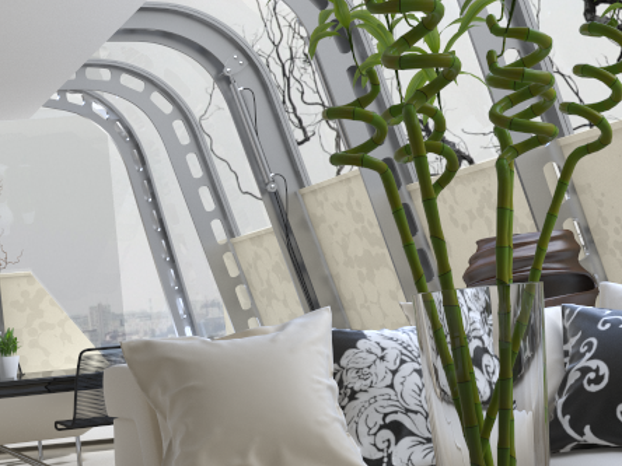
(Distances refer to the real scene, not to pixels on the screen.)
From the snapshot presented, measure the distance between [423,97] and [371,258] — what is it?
647cm

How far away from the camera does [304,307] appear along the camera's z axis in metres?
9.05

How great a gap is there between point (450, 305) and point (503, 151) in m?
0.25

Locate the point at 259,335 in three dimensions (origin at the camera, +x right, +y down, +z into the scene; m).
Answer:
(-0.14, 0.29, 3.48)

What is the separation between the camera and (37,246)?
38.9ft

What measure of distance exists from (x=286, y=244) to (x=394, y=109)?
6.98 m

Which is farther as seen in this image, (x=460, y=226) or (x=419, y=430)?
(x=460, y=226)

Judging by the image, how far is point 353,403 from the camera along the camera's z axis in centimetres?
339

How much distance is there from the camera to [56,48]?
8173 mm

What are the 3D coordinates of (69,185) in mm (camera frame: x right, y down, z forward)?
(-2311, -457, 11814)

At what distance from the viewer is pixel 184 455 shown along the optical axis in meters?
3.17

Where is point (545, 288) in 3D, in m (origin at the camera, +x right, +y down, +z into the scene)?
(1.05, 0.26, 5.67)

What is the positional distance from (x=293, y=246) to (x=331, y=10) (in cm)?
694

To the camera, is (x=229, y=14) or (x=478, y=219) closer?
(x=478, y=219)

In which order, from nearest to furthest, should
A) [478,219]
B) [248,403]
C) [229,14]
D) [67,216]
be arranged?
1. [248,403]
2. [478,219]
3. [229,14]
4. [67,216]

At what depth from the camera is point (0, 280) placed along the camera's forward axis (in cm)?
1178

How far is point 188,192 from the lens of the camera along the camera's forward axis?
1040 centimetres

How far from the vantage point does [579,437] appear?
3.47 m

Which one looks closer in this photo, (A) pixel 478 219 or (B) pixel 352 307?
(A) pixel 478 219

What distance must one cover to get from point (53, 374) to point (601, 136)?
7020mm

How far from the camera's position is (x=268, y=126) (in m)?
8.99

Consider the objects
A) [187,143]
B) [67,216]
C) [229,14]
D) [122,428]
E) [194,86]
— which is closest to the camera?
[122,428]

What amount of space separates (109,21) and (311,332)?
4688 millimetres
